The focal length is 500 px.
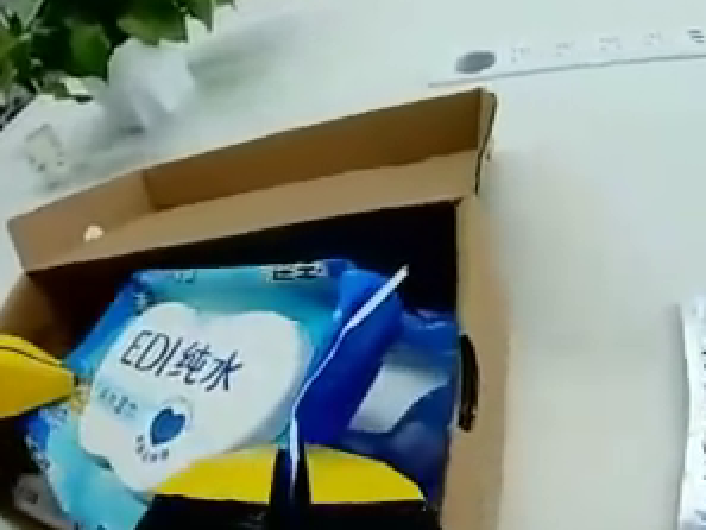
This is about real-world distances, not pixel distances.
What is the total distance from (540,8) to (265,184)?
0.35 metres

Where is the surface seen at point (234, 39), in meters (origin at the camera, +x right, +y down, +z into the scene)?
(-0.205, -0.399, 0.809)

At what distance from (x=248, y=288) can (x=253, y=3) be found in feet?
3.28

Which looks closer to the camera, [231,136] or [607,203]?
[607,203]

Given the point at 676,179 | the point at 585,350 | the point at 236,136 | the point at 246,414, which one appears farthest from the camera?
the point at 236,136

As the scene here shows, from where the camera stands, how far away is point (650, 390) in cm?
18.8

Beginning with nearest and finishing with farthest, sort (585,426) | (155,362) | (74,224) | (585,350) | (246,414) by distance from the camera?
(246,414), (155,362), (585,426), (585,350), (74,224)

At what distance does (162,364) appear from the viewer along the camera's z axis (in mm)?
160

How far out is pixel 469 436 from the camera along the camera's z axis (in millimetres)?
136

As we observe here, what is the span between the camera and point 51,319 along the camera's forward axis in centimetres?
30.1

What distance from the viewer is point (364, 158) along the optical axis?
345 mm

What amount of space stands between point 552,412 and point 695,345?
0.07 metres

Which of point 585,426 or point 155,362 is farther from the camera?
point 585,426

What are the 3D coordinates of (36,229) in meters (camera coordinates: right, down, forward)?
(-0.223, -0.021, 0.306)

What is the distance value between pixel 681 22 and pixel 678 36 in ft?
0.10

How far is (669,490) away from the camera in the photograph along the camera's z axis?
0.514 feet

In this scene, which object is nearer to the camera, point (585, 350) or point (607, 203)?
point (585, 350)

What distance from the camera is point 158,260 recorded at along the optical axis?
0.806 feet

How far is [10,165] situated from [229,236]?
1.02m

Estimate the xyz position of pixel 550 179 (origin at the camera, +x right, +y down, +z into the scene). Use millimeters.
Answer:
(125, -50, 296)

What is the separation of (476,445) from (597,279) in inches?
5.35

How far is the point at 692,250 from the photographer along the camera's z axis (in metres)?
0.22

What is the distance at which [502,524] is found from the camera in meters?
0.18
